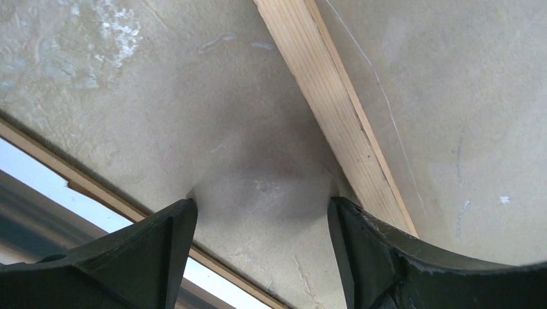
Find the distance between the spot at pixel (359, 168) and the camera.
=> From the viewpoint of this photo, the spot at pixel (359, 168) is 127 millimetres away.
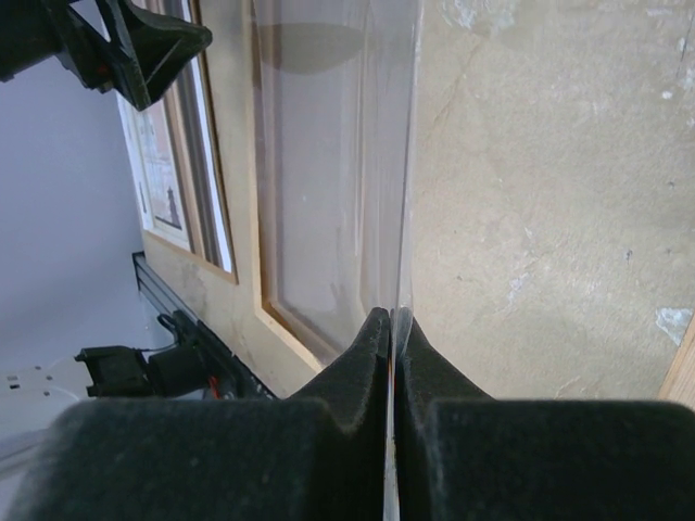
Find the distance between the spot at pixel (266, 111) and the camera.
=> From the viewpoint of this photo, the spot at pixel (266, 111) is 376 millimetres away.
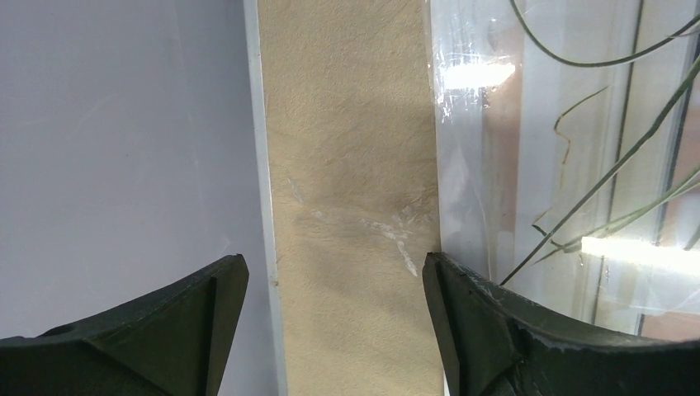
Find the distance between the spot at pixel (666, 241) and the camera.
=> From the viewpoint of this photo, the spot at pixel (666, 241) is 111 millimetres away.
